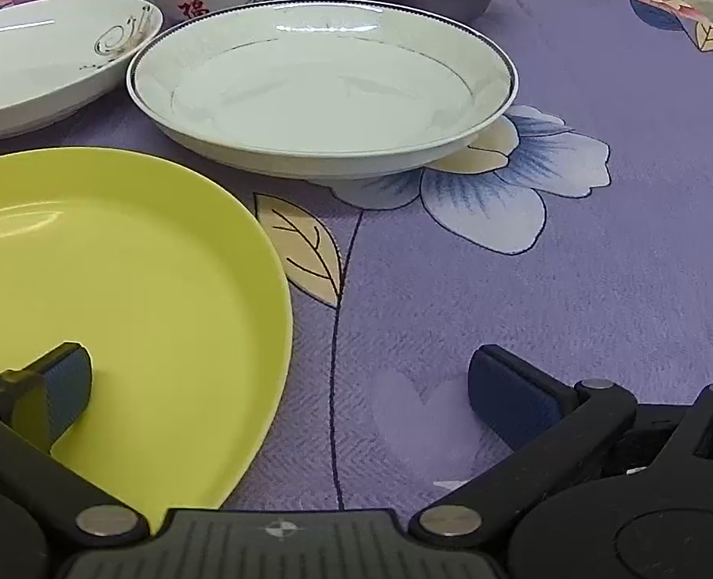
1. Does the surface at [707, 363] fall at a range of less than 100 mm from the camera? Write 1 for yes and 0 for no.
0
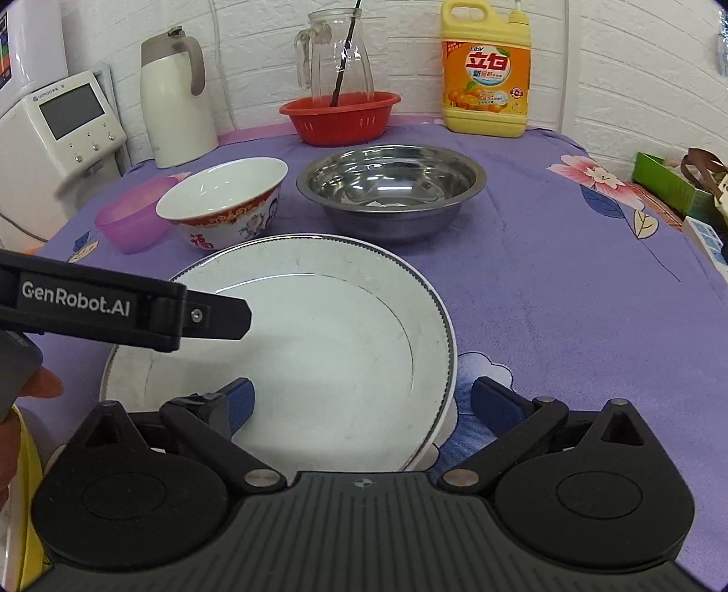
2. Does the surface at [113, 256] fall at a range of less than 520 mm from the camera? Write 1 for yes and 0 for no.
1
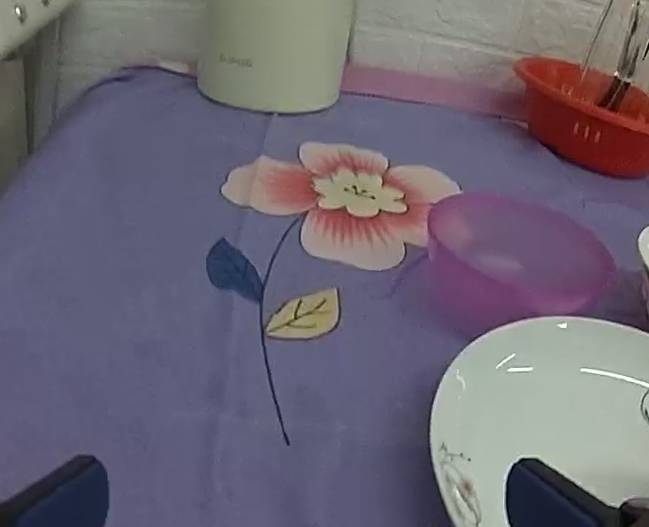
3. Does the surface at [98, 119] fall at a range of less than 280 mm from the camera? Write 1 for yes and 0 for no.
0
